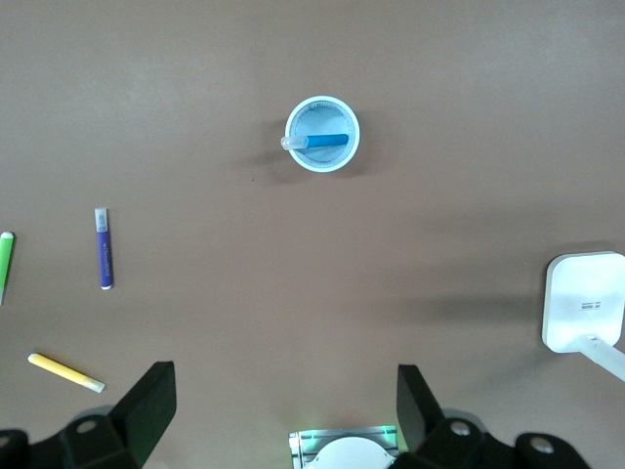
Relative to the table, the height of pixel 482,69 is 0.0cm.
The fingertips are 42.5cm off the table.
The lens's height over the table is 56.8cm.
